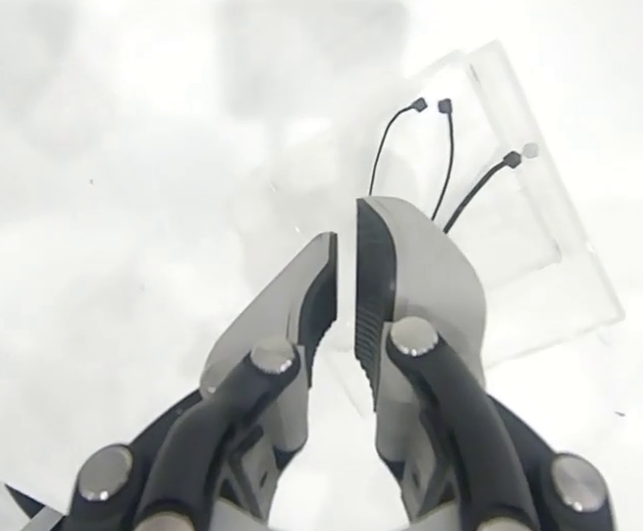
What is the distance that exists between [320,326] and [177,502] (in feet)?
0.16

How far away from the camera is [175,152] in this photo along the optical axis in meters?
0.18

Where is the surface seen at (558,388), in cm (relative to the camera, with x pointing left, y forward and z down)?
(-10.3, 19.9, 5.2)

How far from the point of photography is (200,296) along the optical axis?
8.10 inches

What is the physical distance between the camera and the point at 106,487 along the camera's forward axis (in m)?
0.07

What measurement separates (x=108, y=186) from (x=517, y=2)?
6.67 inches

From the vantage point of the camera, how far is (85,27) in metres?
0.17

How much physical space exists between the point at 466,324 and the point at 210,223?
0.425 ft

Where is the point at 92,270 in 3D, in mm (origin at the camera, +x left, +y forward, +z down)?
(101, 208, 1)

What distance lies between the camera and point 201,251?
7.74 inches

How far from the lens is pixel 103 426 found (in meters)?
0.25

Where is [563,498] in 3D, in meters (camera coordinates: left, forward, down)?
(-0.035, 0.067, 0.033)

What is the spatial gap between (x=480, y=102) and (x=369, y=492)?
0.19m

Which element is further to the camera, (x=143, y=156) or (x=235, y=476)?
(x=143, y=156)

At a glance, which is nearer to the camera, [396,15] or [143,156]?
[396,15]

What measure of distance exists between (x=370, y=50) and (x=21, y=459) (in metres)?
0.28

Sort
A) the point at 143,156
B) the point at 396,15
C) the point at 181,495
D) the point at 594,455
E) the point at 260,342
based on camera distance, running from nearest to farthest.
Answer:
the point at 181,495, the point at 260,342, the point at 396,15, the point at 143,156, the point at 594,455

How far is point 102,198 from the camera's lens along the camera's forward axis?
0.634 feet

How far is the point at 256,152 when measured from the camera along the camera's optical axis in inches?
6.91

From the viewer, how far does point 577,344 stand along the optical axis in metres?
0.19

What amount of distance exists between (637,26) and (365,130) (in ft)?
0.31

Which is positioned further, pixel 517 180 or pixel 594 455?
pixel 594 455

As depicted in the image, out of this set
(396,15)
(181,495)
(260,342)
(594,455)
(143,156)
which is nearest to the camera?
(181,495)
